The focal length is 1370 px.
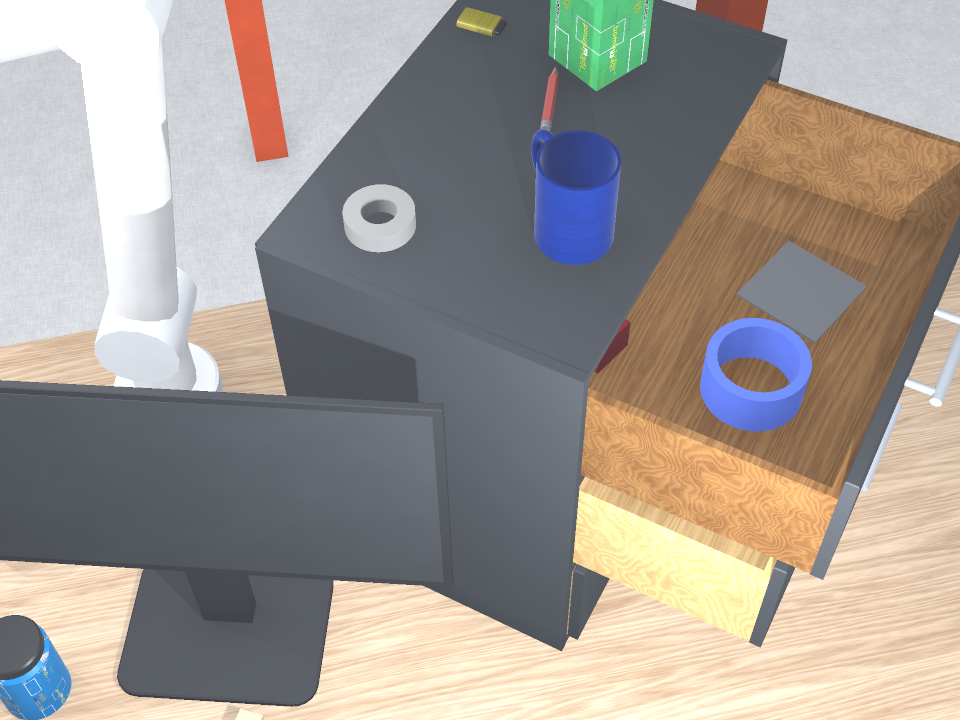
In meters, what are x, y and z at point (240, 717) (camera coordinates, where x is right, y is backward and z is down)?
(-0.252, -1.435, 0.375)

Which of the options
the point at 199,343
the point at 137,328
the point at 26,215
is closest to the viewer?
the point at 137,328

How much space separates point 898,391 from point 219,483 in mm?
606

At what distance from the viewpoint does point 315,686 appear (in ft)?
4.83

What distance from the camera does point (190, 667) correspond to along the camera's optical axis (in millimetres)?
1487

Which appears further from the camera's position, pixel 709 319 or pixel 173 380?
pixel 173 380

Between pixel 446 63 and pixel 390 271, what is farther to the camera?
pixel 446 63

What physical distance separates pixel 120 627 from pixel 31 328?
5.003 feet

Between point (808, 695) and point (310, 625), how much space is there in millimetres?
547

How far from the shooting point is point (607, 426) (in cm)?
116.4

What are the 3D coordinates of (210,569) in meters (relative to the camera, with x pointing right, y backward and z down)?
(-0.276, -1.401, 0.215)

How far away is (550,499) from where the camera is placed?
126.7 centimetres

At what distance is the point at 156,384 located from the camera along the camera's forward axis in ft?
5.37

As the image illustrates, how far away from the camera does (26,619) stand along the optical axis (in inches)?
55.35

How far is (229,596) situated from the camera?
1.47 m

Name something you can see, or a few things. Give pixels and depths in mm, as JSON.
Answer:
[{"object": "pencil", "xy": [550, 100], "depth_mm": 1289}, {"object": "tile", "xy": [801, 291], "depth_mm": 1362}]

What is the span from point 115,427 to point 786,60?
256.5 centimetres

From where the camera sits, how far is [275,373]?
1737mm
